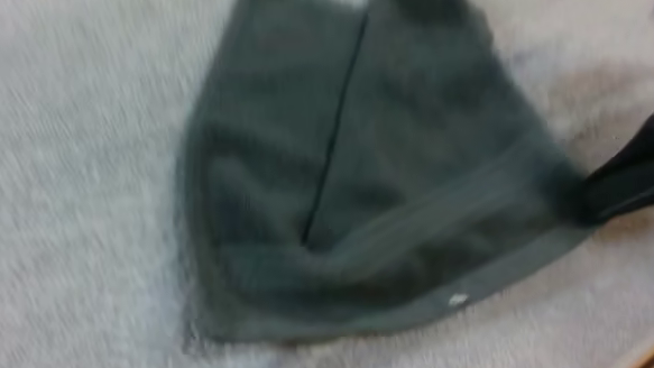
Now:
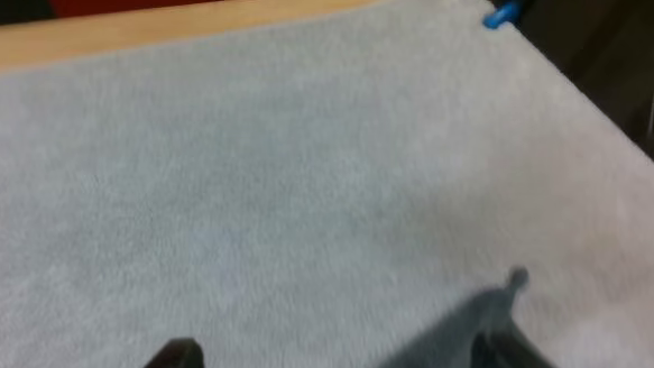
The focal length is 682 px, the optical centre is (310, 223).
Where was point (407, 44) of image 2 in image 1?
out of view
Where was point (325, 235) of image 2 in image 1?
out of view
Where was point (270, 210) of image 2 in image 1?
out of view
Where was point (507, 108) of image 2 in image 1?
out of view
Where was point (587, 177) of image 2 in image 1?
out of view
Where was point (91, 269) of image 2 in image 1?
out of view
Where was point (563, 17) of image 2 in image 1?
out of view
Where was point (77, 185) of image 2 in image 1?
out of view
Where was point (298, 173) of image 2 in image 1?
out of view
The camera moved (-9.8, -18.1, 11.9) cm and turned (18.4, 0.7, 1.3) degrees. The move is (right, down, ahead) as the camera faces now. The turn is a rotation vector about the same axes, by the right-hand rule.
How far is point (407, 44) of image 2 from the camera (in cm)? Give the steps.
Same point in image 1: out of view, so can't triangulate
Estimated depth ≈ 58.4 cm
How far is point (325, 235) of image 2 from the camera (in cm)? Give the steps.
Same point in image 1: out of view, so can't triangulate
Estimated depth ≈ 42.7 cm
